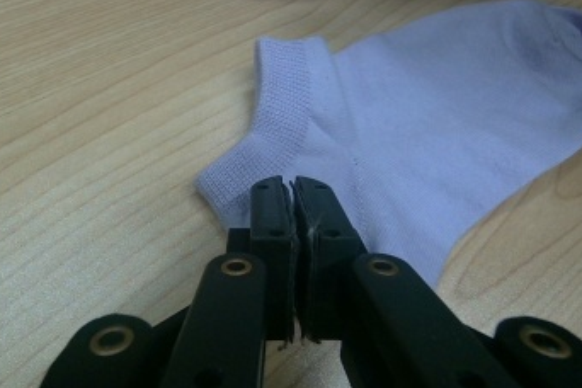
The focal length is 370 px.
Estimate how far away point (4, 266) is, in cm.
10.1
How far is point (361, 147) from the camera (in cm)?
12.7
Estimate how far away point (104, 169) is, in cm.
11.7
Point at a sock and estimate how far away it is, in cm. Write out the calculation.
Position in the image: (424, 119)
Edges: (258, 77), (558, 162)
Size in pixels = sqrt((558 - 258)^2 + (162 - 77)^2) = 312 px
Physical size ≈ 11.3 cm
Depth = focal length * physical size / size in pixels = 370 * 11.3 / 312 = 13.4 cm
